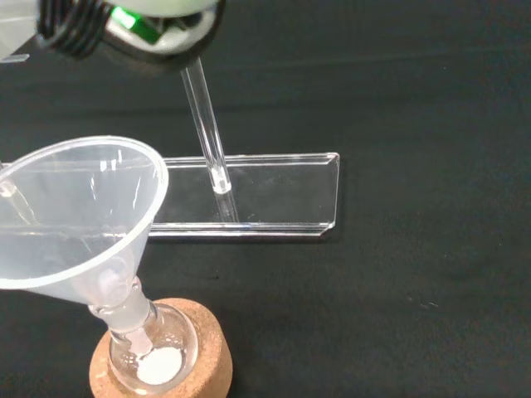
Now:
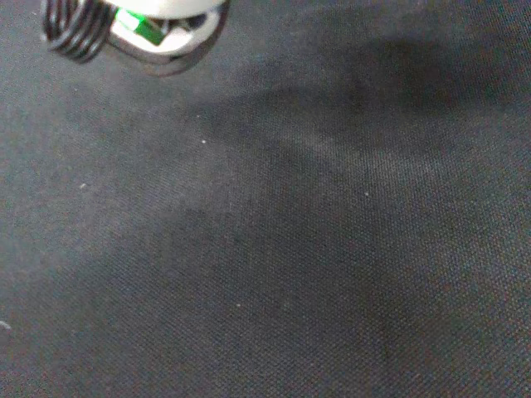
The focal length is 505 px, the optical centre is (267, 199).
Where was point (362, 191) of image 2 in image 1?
out of view
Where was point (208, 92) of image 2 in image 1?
[495, 219]
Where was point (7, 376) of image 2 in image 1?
[444, 319]
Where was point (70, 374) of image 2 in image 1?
[475, 321]
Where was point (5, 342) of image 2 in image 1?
[436, 307]
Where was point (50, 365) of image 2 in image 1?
[463, 317]
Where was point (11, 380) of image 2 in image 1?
[446, 321]
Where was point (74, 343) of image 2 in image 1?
[471, 310]
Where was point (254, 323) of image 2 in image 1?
out of view
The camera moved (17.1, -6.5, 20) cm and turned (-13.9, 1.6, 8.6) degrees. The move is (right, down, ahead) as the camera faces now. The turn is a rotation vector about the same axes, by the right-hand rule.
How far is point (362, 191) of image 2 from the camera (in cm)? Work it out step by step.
Same point in image 1: out of view, so can't triangulate
Depth ≈ 13.5 cm
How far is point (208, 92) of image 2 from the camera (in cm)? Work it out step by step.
Same point in image 1: (495, 219)
Lens distortion: small
Corrected for the turn = (495, 219) rotated by (13.9, -1.6, -8.6) degrees = (476, 62)
Parallax in x = 476 − 208 = 268 px
Pixels from centre = 476 − 267 = 209 px
Depth = (focal length × move right − pixels from centre × move ahead) / parallax = (505 × 17.1 − 209 × 20) / 268 = (8635.5 − 4180) / 268 = 4455.5 / 268 = 16.6 cm
